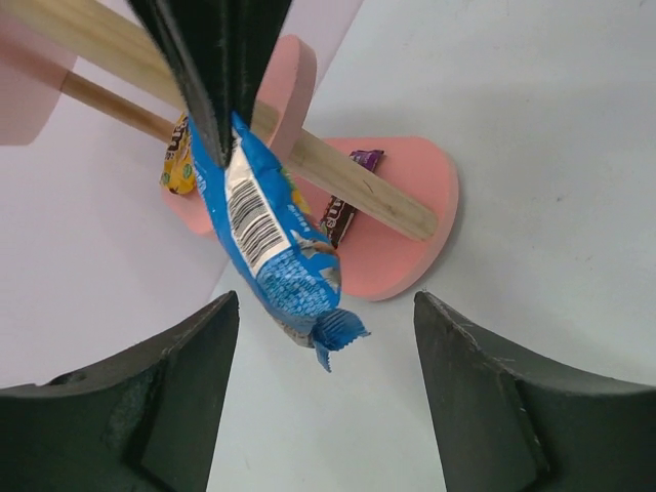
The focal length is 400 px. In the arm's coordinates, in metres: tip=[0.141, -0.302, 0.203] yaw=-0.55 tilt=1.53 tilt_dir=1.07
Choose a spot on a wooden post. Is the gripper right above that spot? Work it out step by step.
Wooden post: pixel (87, 28)
Where the gripper would land: (326, 296)
Error right in the image ≈ -0.056 m
Error up in the image ≈ 0.138 m
Image right, in the arm's axes = (cos(yaw), sin(yaw)) = (cos(-0.55), sin(-0.55)) = (0.853, -0.523)
Image up, in the arm's axes = (-sin(yaw), cos(yaw)) = (0.523, 0.853)
Move = error right × image right + error up × image up = -0.056 × (0.853, -0.523) + 0.138 × (0.523, 0.853) = (0.024, 0.147) m
New position = tip + move = (0.141, -0.302) + (0.024, 0.147) = (0.165, -0.155) m
Length of the move = √(0.024² + 0.147²) = 0.149 m
Lined up (within 0.02 m)? 0.149 ≥ 0.02, so no
